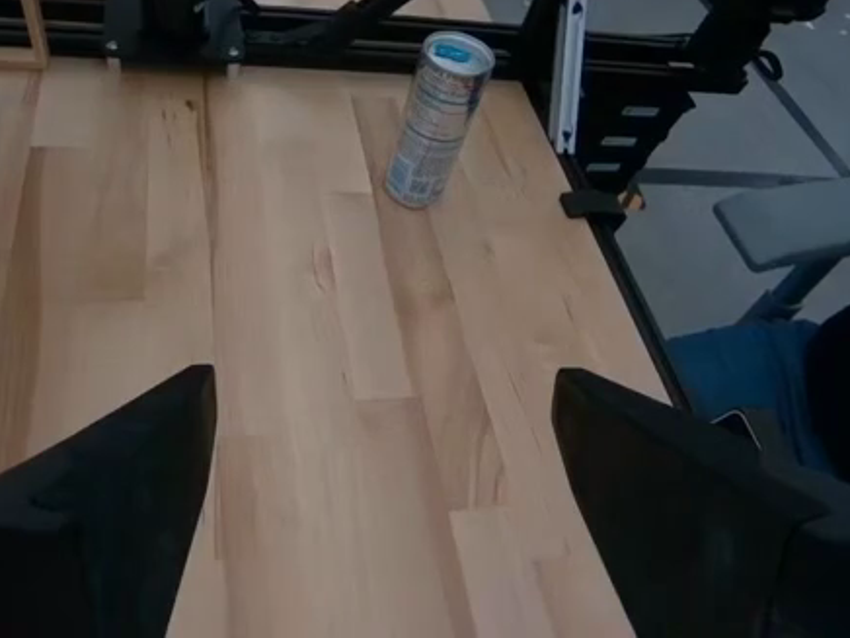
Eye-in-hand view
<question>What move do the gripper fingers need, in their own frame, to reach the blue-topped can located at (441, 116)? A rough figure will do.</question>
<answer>The fingertips will meet the blue-topped can located at (441, 116) after a gripper-frame move of 2 inches to the right, 1 inch up and 15 inches forward.</answer>
